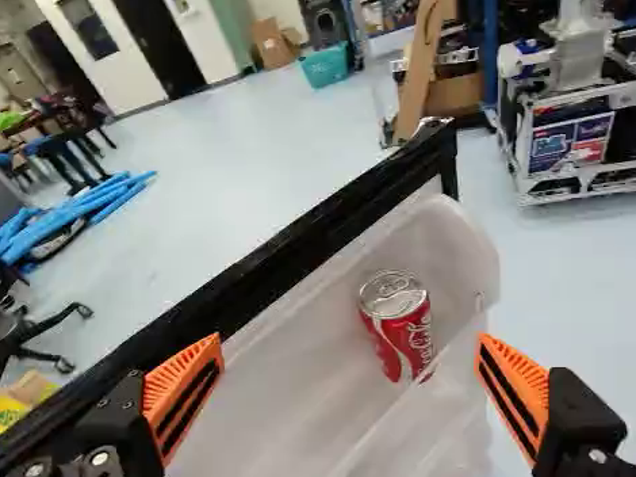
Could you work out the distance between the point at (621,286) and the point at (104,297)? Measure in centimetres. 234.7 centimetres
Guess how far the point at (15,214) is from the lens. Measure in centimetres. 296.0 centimetres
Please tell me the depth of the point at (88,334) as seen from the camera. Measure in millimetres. 1640 millimetres
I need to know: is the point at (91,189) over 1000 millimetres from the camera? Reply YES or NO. YES
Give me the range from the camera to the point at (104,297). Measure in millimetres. 1869 millimetres
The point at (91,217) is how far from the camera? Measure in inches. 115.3 inches
